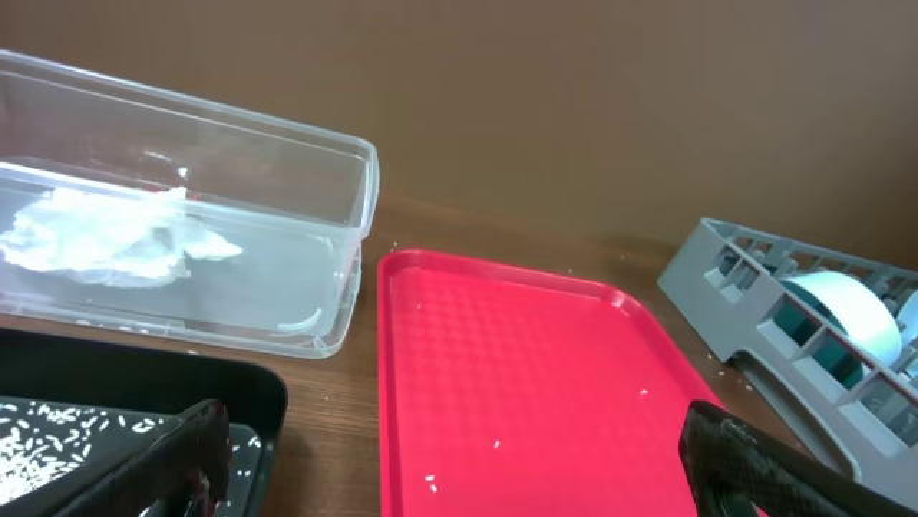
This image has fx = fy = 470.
I'm aiming for the black tray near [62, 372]: left or right from here?
left
what depth is the black tray at
Answer in meters. No need to be exact.
0.24 m
